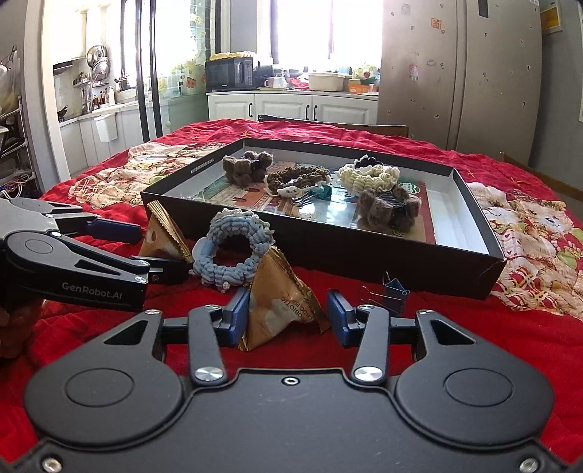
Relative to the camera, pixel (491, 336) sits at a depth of 137 mm.
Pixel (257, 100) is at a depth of 1847 mm.
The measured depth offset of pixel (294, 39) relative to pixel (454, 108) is 842 mm.
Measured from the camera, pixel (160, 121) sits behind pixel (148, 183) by 1359 mm.
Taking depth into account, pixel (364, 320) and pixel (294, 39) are 2481 mm apart.
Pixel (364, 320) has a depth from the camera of 95 mm.
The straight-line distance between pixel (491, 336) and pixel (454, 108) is 1357 mm.
